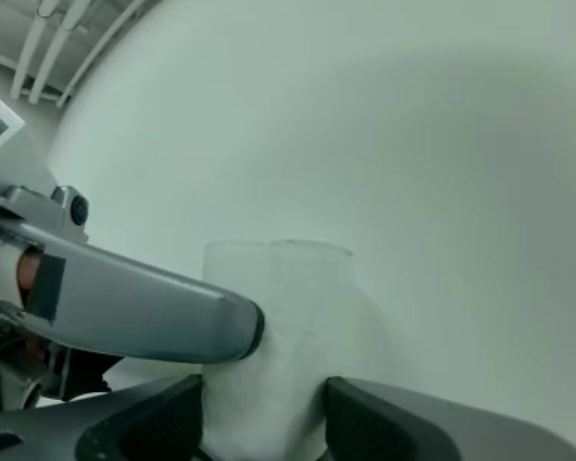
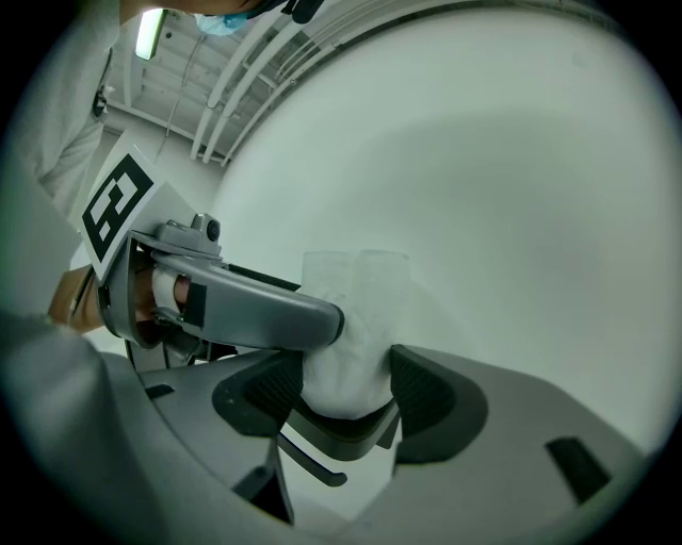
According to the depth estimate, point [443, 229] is 17 cm from the camera.
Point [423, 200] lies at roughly 19 cm from the camera.
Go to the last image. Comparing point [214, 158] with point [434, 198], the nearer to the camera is point [434, 198].
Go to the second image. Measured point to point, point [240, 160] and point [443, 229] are 170 cm apart.
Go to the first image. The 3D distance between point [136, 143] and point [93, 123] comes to 50 cm.
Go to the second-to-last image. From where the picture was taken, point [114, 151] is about 45 cm away.
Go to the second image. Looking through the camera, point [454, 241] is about 16 cm away.
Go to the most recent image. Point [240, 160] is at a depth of 115 cm.
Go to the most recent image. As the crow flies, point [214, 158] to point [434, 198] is 258 cm.
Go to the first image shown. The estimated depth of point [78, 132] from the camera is 70 cm.
